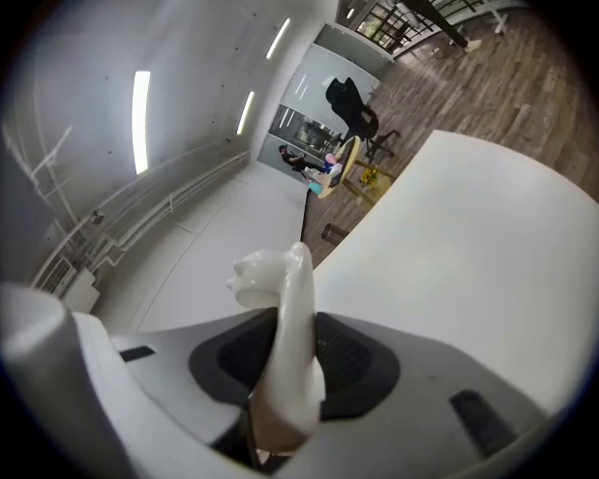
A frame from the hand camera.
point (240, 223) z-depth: 3.16 m
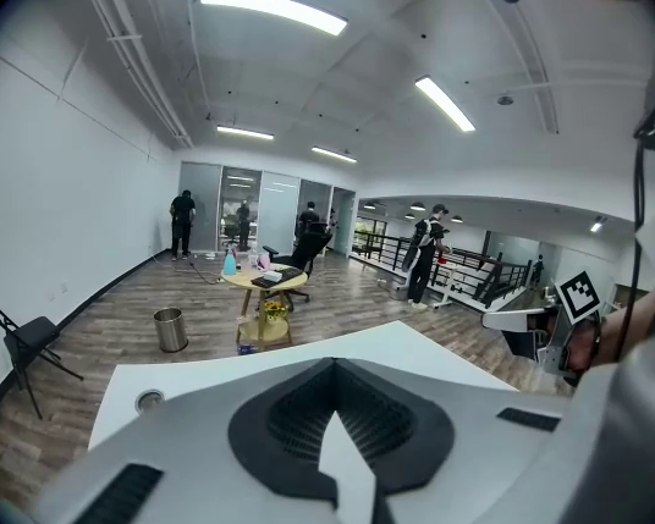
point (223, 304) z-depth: 2.12 m
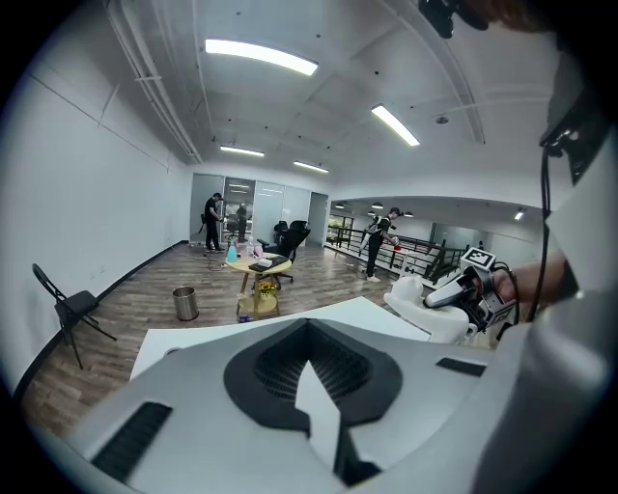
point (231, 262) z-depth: 1.11 m
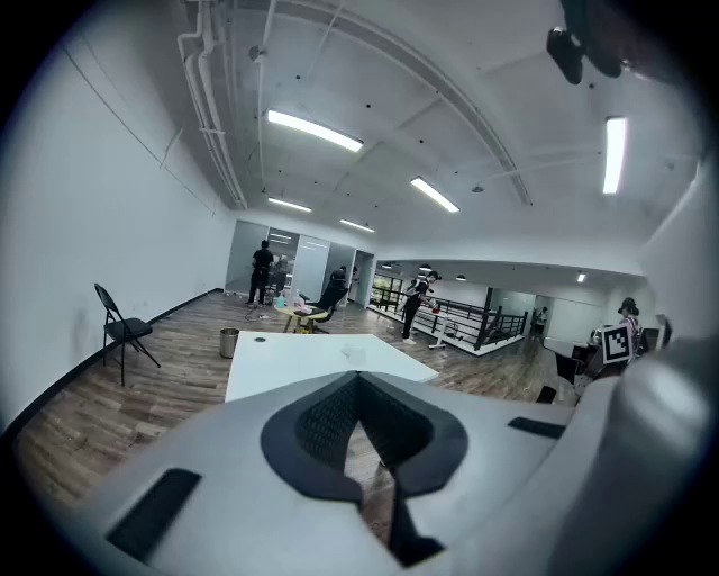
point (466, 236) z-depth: 3.70 m
